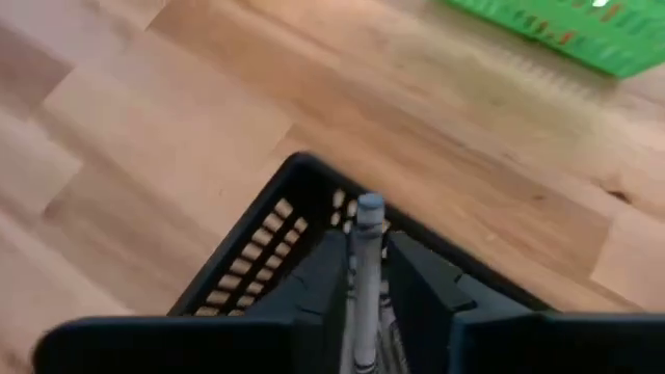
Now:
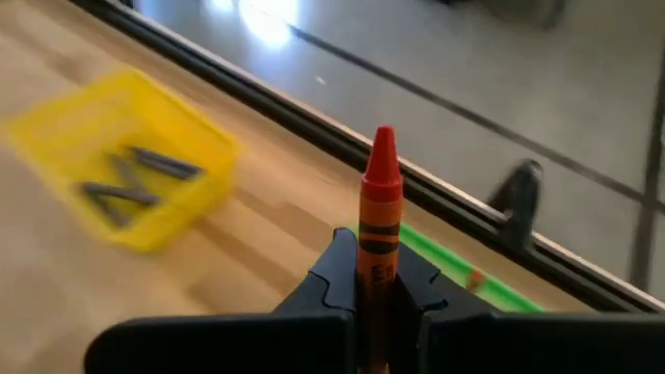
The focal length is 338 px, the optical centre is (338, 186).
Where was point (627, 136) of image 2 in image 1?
out of view
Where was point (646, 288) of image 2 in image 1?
out of view
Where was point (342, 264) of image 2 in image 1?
on the gripper
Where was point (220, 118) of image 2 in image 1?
out of view
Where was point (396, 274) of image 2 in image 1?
on the gripper
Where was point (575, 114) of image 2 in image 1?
out of view
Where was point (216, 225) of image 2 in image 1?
out of view
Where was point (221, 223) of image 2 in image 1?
out of view
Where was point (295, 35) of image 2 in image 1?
out of view
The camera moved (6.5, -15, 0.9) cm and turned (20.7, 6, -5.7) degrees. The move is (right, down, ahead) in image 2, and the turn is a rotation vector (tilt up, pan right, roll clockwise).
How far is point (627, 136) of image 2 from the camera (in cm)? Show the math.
Match in image 1: out of view, so can't triangulate
Depth by eye ≈ 180.2 cm
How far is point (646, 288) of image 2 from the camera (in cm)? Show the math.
Match in image 1: out of view, so can't triangulate
Depth by eye ≈ 127.1 cm
